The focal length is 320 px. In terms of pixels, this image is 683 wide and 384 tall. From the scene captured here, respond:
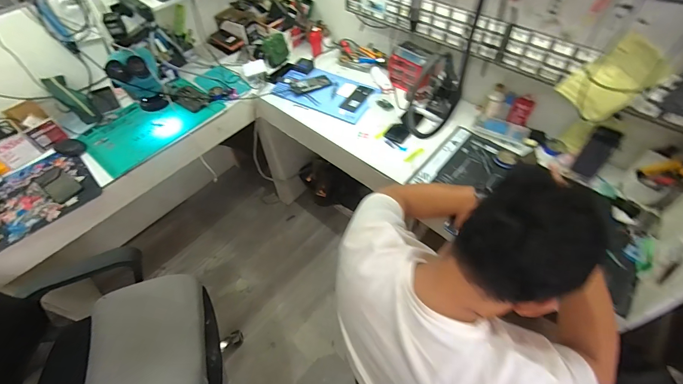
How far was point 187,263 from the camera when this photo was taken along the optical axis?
1.63 m

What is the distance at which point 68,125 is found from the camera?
112.9 cm

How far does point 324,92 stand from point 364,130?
25.7 cm

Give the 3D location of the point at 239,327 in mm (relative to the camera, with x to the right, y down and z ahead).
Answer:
(-464, 617, 1461)

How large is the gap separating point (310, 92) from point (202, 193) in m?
1.08

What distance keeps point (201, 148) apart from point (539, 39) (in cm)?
112.9

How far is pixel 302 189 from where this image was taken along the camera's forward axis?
1814mm

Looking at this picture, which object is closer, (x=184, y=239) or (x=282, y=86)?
(x=282, y=86)

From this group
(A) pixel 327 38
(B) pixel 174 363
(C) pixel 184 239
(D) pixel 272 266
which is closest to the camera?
(B) pixel 174 363

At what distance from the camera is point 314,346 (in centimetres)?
137.2

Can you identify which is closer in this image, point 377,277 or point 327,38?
point 377,277

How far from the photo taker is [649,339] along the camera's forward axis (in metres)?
0.88

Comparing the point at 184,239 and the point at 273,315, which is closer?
the point at 273,315

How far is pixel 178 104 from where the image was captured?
114.9 centimetres

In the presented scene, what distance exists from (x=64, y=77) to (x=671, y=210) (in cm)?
193.8

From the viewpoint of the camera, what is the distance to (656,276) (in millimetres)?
749

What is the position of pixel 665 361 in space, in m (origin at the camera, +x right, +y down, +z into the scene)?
(0.831, 0.435, 0.824)

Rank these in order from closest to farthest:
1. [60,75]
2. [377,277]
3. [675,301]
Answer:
[377,277] < [675,301] < [60,75]

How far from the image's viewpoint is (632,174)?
93.7cm

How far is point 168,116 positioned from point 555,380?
1.27 meters

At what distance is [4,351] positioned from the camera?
884 millimetres

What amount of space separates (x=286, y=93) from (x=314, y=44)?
316 mm

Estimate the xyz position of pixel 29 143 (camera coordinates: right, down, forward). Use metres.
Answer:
(-1.005, -0.156, 1.033)
